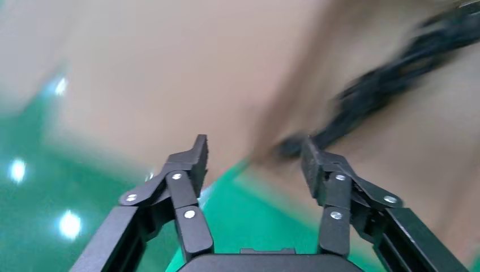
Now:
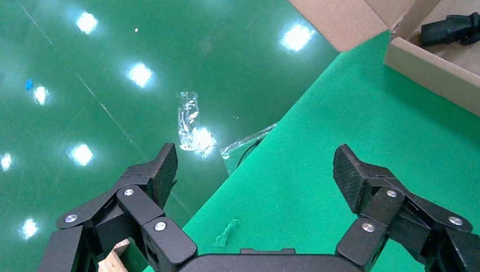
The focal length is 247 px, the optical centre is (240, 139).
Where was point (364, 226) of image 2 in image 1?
on the gripper
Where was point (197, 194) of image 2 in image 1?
out of view
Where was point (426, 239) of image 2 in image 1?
on the gripper
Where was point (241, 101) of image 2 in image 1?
hidden
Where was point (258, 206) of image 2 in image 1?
out of view
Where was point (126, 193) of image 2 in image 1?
on the gripper
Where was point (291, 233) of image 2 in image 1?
out of view
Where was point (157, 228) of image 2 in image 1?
on the gripper
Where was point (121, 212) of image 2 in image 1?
on the gripper
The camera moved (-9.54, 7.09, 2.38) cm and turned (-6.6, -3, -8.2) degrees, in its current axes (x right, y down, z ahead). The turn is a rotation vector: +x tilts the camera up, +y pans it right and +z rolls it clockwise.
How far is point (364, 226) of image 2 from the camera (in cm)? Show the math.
Match in image 1: it moves with the camera, so can't triangulate
Depth: about 8.3 cm
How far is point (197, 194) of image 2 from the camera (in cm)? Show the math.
Match in image 1: out of view, so can't triangulate
Depth: about 33.9 cm
